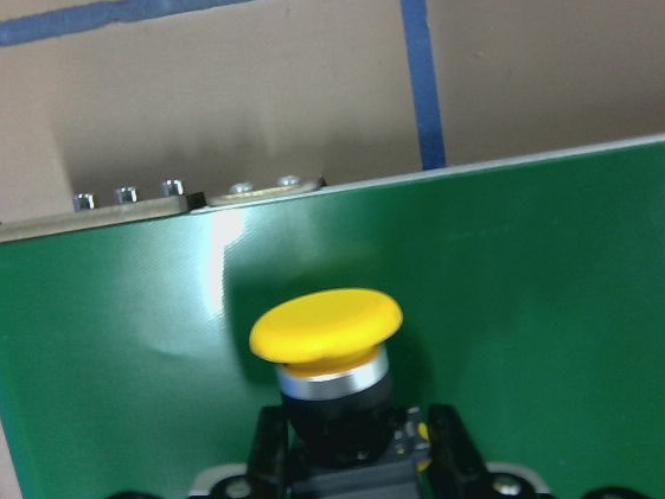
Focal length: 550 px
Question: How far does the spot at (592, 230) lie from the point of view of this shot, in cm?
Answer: 16.7

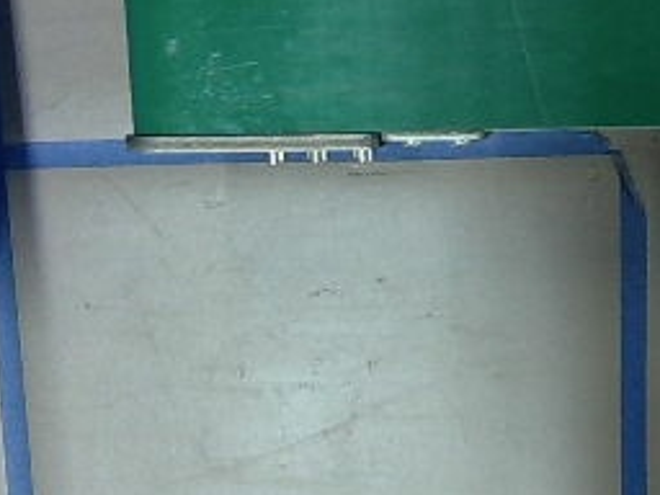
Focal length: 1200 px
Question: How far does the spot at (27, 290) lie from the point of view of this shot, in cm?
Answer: 48.2

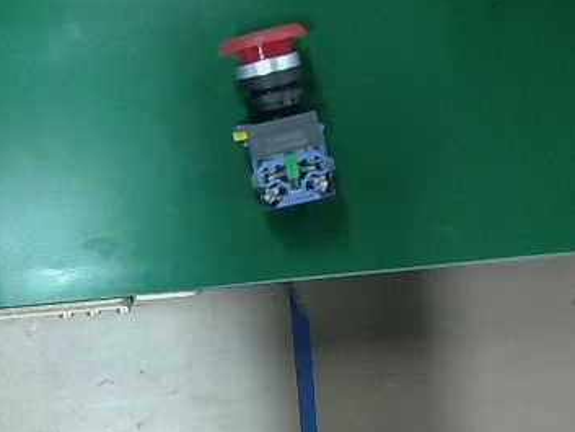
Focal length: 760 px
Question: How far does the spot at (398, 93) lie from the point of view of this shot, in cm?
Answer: 36.5

